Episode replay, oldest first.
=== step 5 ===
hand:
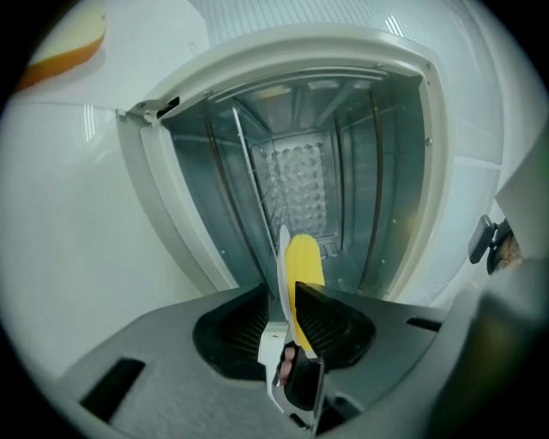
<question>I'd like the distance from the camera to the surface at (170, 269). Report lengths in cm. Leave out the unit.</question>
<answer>9.9</answer>
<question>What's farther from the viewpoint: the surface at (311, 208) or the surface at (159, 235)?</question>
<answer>surface at (311, 208)</answer>
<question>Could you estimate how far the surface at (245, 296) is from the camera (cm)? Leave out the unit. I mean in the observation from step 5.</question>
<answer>7.3</answer>
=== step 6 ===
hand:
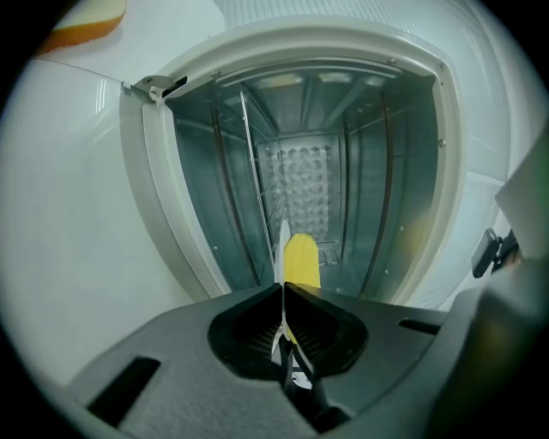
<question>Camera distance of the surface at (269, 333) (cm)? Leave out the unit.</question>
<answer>8.0</answer>
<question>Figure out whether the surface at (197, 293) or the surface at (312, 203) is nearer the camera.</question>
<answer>surface at (197, 293)</answer>
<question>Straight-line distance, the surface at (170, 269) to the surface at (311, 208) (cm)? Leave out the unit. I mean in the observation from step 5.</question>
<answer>30.7</answer>
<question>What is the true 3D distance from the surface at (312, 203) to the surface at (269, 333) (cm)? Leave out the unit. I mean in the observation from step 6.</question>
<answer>27.7</answer>
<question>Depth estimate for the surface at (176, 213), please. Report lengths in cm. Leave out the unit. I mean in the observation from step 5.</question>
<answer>9.8</answer>
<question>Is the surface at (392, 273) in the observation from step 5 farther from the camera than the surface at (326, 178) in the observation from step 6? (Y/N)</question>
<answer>N</answer>
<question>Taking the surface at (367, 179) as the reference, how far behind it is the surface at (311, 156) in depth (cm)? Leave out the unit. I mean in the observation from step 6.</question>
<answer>7.8</answer>
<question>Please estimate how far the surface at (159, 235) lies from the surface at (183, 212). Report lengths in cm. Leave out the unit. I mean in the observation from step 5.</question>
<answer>3.2</answer>
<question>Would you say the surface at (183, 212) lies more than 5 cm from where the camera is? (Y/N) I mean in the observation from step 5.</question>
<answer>Y</answer>
